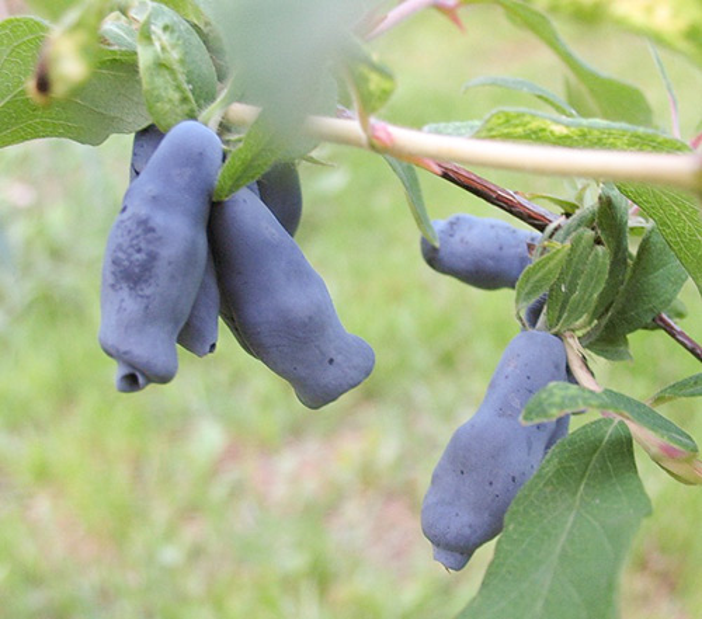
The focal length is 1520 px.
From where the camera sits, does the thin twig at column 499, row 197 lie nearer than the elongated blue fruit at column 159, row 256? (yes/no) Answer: no
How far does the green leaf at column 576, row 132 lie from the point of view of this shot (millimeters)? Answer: 141 mm
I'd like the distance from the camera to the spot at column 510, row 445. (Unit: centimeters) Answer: 15.8 cm
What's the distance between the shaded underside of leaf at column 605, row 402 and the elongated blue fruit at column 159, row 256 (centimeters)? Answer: 4.6 cm
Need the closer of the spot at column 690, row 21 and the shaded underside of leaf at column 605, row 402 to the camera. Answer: the spot at column 690, row 21
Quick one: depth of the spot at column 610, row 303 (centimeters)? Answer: 17.7 cm
